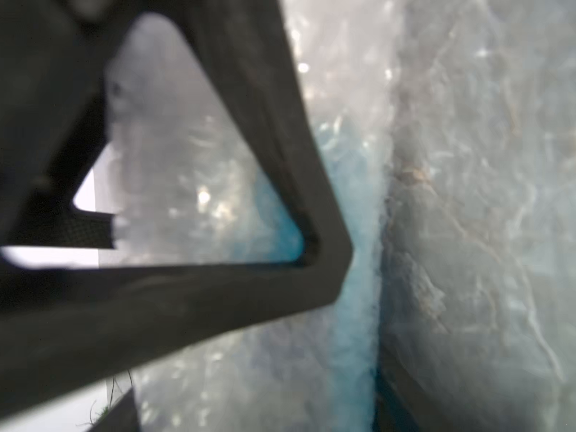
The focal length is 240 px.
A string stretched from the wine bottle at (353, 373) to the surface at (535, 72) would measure 91 mm.
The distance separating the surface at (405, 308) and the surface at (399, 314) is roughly 3 mm.
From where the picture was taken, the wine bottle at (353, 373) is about 77 mm away.
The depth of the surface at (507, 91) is 69 mm.
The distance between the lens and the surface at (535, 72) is 66 mm.
